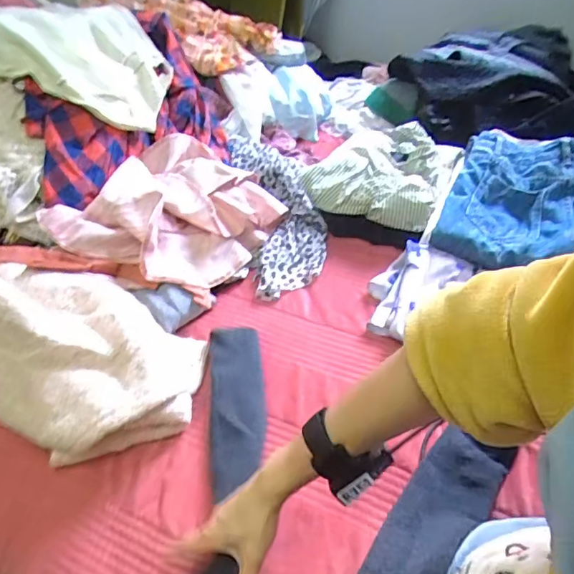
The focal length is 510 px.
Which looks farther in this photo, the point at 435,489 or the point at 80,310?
the point at 80,310

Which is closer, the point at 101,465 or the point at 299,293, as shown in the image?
the point at 101,465

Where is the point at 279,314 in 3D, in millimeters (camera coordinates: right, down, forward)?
(-13, 46, 839)

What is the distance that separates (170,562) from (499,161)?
84.2cm

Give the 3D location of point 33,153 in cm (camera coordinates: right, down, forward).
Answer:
(-44.7, -23.5, 89.6)

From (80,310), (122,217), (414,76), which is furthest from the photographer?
(414,76)

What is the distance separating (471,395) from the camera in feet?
1.21

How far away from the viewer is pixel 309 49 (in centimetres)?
143.0

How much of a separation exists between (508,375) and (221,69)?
101.3 cm

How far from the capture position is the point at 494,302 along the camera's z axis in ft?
1.19

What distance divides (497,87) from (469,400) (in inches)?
36.50

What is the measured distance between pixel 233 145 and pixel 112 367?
55.2cm

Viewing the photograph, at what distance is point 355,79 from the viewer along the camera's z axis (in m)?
1.33

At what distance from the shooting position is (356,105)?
128.4 centimetres

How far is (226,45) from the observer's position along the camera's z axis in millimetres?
1136

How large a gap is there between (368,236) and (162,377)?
0.47 m

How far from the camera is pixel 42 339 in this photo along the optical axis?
681 mm

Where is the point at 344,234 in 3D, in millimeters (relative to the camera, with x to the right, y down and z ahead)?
(109, -100, 962)

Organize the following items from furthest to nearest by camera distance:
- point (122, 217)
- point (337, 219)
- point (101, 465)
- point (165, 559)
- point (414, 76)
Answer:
point (414, 76) → point (337, 219) → point (122, 217) → point (101, 465) → point (165, 559)

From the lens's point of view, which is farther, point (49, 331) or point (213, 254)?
point (213, 254)

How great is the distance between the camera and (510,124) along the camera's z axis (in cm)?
103.2

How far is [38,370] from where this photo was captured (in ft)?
2.25

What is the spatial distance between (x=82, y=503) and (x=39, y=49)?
79.0 cm
